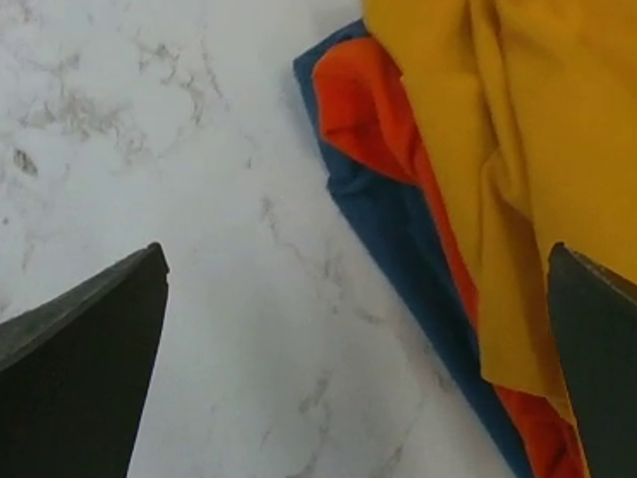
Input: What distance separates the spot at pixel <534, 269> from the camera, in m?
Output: 0.194 m
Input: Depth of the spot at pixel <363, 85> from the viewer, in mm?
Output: 241 mm
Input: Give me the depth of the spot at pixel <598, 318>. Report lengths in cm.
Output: 11.8 cm
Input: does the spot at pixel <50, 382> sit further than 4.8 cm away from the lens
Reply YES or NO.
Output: YES
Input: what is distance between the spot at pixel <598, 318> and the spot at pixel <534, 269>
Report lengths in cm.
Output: 7.7 cm
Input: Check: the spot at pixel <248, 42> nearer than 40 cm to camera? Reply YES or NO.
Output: YES
